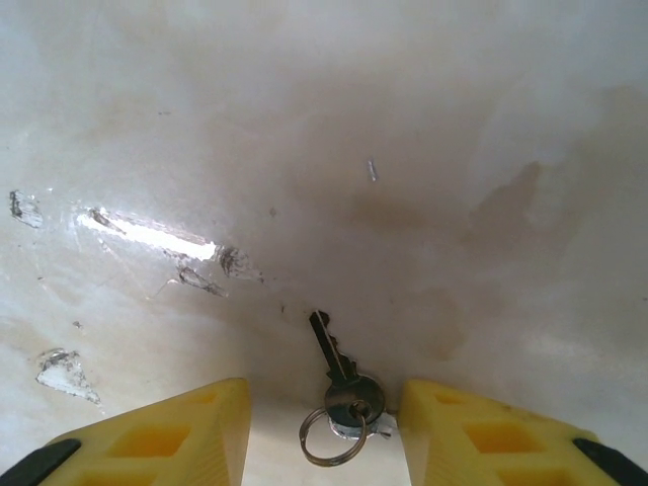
Question: Which one is more in the foreground, the key at (331, 352) or the spot at pixel (551, 450)?
Answer: I'd say the spot at pixel (551, 450).

Question: Which one is more in the foreground, the spot at pixel (582, 69) or the spot at pixel (243, 427)?
Answer: I'd say the spot at pixel (582, 69).

Question: Which one is more in the foreground, the spot at pixel (460, 149) or the spot at pixel (79, 326)?
Answer: I'd say the spot at pixel (460, 149).

Question: Tell me how far into the scene the spot at pixel (501, 443) sits, measured from the camera. (in cm)
Answer: Approximately 7.2 cm.

Question: Check whether the distance from the camera to the spot at pixel (381, 261) is below 5 cm.
Answer: No

Question: If I drew a straight line from the key at (331, 352) to the spot at pixel (501, 443), how long would it be? (in cm)
Answer: About 3.7 cm, straight-line.

Question: How far from the spot at pixel (582, 69) is the spot at pixel (243, 427)? (in cm)
Answer: Straight line: 9.5 cm.

